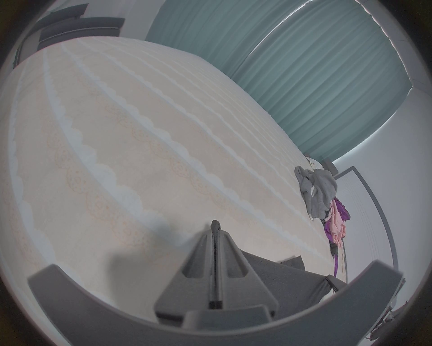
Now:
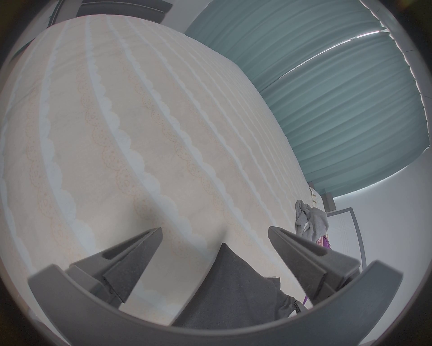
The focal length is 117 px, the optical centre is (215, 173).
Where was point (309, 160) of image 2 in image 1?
[298, 130]
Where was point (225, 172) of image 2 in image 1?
[186, 135]
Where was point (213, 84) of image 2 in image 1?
[169, 68]
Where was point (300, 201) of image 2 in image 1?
[299, 167]
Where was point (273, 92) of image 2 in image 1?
[244, 74]
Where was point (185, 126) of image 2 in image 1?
[131, 100]
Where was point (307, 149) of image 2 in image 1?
[293, 120]
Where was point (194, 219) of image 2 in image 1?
[140, 190]
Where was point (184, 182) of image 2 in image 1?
[126, 148]
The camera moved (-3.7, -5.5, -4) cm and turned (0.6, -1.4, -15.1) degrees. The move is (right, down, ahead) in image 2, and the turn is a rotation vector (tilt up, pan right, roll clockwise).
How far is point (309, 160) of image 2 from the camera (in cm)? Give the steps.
Match in image 1: (298, 130)
Lens distortion: too large to triangulate
Estimated depth ≈ 123.1 cm
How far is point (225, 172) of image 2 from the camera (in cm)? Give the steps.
Match in image 1: (186, 135)
Lens distortion: small
Corrected for the turn = (186, 135) rotated by (-0.6, 1.4, 15.1) degrees = (200, 131)
Parallax in y = 131 − 172 = -41 px
Pixels from centre = 131 − 173 = -42 px
Depth = (focal length × move down − pixels from centre × move ahead) / parallax = (117 × (-5.5) − (-42) × (-4)) / (-41) = (-643.5 − 168) / (-41) = -811.5 / (-41) = 19.8 cm
